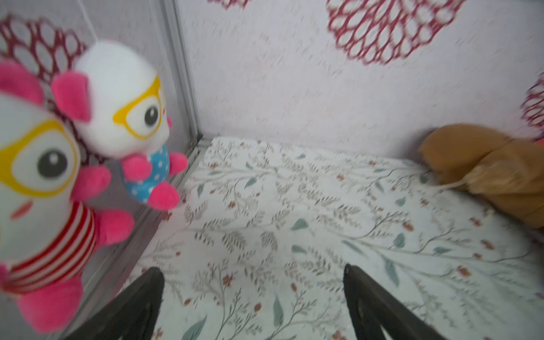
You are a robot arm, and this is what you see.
A string stretched from pixel 195,248 to pixel 123,158 would measure 14.2 cm.
The distance separating pixel 371,225 and pixel 180,44 is roughly 45.8 cm.
Of pixel 371,225 and pixel 123,158, the more remote from the camera is pixel 371,225.
In the real scene, pixel 227,26 and pixel 159,303 are separated by 39.2 cm, point to point.
Of pixel 159,303 and pixel 195,248, the camera is closer to pixel 159,303.
In terms of distance to the camera, between pixel 227,26 and pixel 189,223 the larger belongs to pixel 227,26.
Relative to the camera, pixel 180,44 sits at a depth of 37.5 cm.
